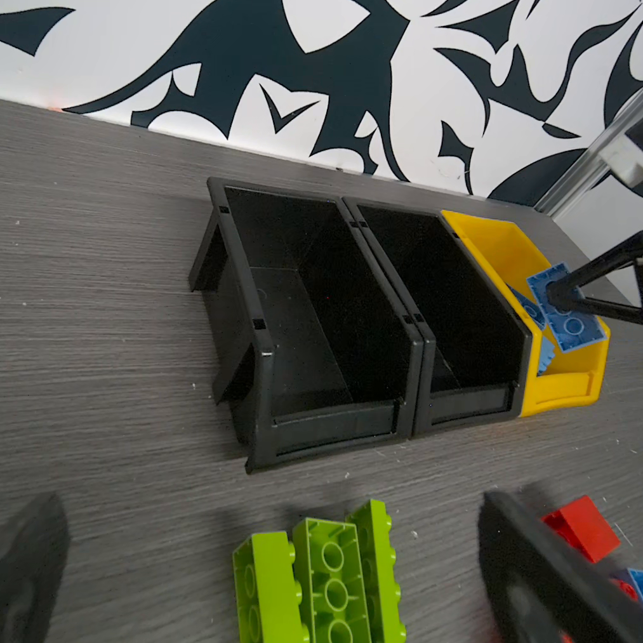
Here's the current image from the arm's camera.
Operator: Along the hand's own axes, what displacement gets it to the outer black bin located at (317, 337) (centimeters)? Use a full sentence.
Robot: Measured from the fingertips in the gripper frame, the outer black bin located at (317, 337) lies 4.6cm to the right, 11.4cm down and 23.6cm forward.
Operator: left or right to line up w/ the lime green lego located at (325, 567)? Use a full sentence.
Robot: To line up with the lime green lego located at (325, 567), the gripper must shift right.
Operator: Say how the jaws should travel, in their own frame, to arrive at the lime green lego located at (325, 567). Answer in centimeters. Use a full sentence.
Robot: Measured from the fingertips in gripper coordinates, the lime green lego located at (325, 567) lies 3.2cm to the right, 13.4cm down and 7.0cm forward.
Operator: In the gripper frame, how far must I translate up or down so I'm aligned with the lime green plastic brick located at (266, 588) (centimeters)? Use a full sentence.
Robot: Relative to where the jaws point in the wrist view, the lime green plastic brick located at (266, 588) is 11.9cm down.
